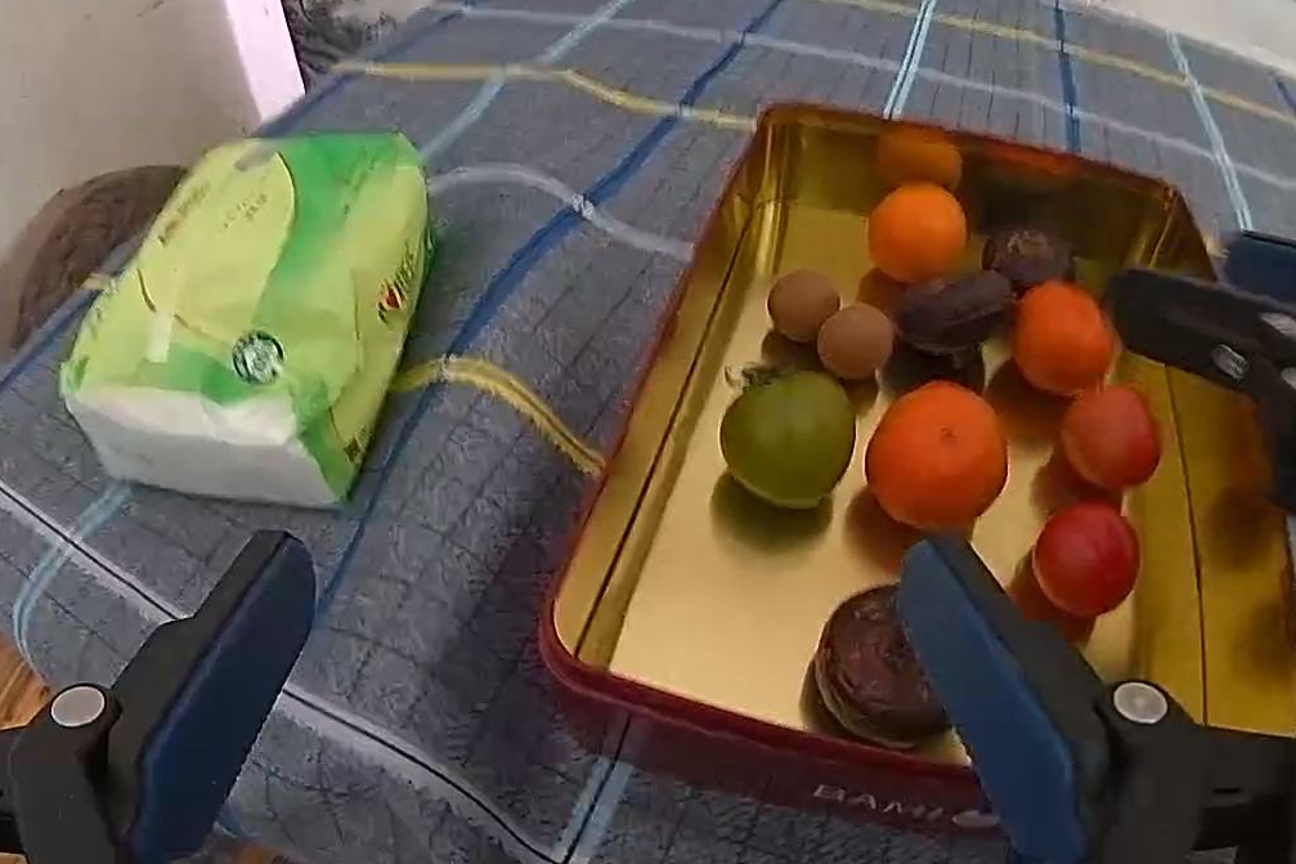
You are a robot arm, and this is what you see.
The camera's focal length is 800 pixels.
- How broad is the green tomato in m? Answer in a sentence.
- It measures about 0.037 meters.
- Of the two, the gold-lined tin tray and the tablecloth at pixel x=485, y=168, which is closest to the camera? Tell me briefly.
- The gold-lined tin tray, I think.
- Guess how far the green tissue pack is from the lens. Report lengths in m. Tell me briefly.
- Close to 0.221 meters.
